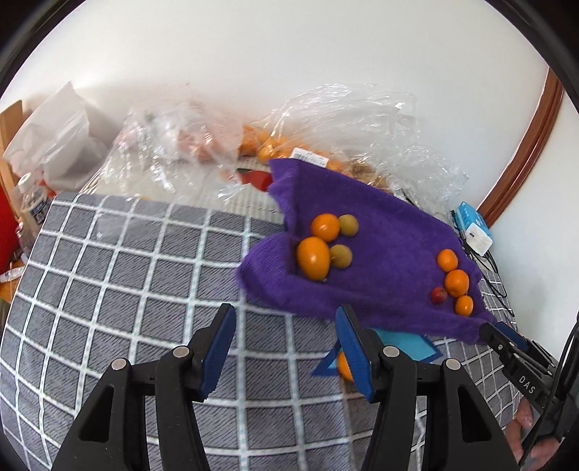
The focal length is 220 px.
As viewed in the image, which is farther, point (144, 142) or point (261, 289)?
point (144, 142)

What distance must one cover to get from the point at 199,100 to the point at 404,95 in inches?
13.91

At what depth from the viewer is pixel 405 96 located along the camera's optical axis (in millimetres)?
242

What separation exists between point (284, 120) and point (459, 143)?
434 millimetres

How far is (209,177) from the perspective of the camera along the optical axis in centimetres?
22.8

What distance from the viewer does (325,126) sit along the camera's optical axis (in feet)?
1.08

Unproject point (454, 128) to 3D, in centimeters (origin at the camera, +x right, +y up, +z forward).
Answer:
(39.2, 28.6, 34.6)

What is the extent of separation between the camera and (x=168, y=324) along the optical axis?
0.490 feet

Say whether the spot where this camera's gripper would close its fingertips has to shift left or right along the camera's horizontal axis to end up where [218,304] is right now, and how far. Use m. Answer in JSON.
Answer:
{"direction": "left", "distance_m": 0.054}

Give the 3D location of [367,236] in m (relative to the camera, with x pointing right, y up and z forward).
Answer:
(0.108, 0.020, 0.282)

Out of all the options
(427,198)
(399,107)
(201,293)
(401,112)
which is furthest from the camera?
(427,198)

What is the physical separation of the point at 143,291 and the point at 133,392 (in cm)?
12.5

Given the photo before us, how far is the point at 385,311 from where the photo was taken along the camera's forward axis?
0.592 ft

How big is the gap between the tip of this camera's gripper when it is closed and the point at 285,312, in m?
0.06

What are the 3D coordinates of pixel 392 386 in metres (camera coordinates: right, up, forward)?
(0.034, -0.043, 0.056)

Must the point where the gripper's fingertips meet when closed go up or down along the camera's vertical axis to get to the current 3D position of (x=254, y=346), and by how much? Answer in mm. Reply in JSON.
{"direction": "down", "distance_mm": 38}

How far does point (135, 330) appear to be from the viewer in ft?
0.45

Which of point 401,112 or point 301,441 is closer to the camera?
point 301,441

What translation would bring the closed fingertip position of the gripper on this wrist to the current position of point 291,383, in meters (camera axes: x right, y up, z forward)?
(0.004, -0.066, 0.019)

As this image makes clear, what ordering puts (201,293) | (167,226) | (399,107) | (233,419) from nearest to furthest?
(233,419)
(201,293)
(167,226)
(399,107)

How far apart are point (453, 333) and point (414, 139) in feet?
1.19

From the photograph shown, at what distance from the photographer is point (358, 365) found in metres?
0.08

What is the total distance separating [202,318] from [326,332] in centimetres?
10.6

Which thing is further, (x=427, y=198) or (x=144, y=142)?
(x=427, y=198)

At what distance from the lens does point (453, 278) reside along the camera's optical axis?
253 mm

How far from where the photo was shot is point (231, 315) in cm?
10.5

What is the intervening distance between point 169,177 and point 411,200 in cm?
39.2
